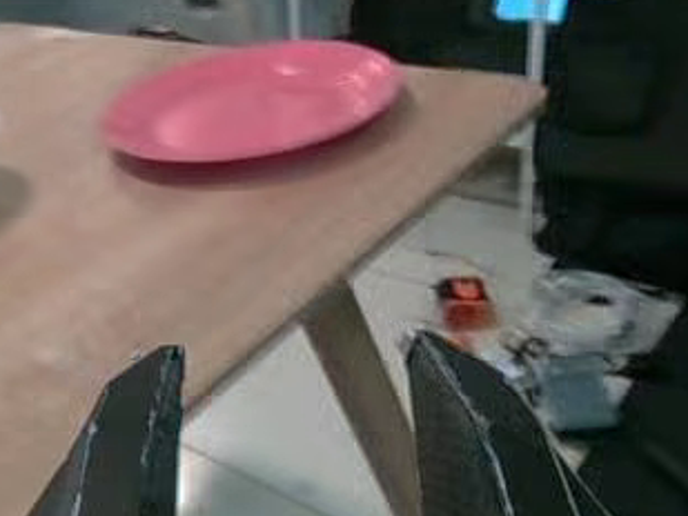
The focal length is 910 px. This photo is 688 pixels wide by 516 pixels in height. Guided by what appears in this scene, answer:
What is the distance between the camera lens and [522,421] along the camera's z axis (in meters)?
0.088

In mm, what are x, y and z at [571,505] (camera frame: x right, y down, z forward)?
(19, 21, 79)

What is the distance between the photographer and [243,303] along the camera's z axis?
1.416 ft

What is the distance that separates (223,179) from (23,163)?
158 mm

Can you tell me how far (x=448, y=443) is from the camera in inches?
3.64

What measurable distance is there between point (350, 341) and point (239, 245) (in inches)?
7.99

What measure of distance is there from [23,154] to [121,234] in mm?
165

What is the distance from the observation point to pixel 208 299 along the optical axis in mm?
439

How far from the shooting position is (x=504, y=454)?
83 mm

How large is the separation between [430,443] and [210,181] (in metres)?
0.461

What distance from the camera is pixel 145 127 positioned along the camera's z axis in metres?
0.610

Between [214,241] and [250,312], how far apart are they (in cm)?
7.4

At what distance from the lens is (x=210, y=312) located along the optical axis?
0.429 meters

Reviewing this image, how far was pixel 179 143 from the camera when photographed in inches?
23.14

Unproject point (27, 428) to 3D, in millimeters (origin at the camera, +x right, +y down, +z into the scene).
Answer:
(-133, 72, 372)

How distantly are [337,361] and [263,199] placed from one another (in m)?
0.195

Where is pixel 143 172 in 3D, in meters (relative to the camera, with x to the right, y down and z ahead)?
(-0.127, -0.054, 0.571)

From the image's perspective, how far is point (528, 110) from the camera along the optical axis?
589 millimetres
